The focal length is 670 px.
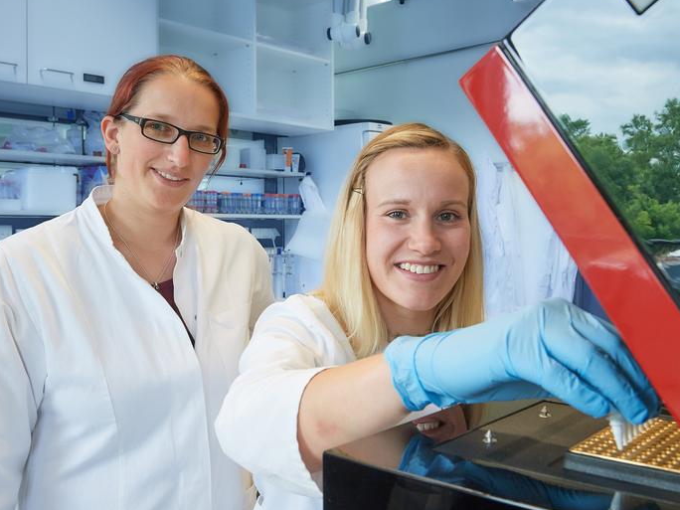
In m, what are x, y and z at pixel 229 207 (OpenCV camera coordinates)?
(-0.59, -0.25, 3.60)

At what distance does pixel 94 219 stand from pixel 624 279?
3.92ft

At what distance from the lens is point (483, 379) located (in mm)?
648

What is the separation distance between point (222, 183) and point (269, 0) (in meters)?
1.14

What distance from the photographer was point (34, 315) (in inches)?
48.4

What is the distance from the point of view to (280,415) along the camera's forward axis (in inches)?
30.8

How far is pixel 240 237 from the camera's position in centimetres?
165

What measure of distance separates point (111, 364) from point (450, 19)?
3.55 meters

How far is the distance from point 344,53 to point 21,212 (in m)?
2.75

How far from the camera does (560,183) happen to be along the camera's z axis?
50 centimetres

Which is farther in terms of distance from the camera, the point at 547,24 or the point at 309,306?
the point at 309,306

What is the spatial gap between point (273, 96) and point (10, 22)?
179cm

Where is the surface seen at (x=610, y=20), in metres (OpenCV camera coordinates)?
(0.20, -0.18, 0.51)

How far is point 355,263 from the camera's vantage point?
1069mm

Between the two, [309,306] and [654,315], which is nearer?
[654,315]

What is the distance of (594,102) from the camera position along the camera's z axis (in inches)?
19.9

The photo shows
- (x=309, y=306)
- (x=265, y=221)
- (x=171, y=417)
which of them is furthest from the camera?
(x=265, y=221)

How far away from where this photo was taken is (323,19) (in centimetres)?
404

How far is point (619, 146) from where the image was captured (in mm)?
500

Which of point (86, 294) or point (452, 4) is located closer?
point (86, 294)

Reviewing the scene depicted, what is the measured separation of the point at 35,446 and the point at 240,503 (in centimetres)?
42

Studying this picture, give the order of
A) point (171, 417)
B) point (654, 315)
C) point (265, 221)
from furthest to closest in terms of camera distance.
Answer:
point (265, 221) > point (171, 417) > point (654, 315)

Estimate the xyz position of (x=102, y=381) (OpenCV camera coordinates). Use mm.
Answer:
(-446, 238, 1260)
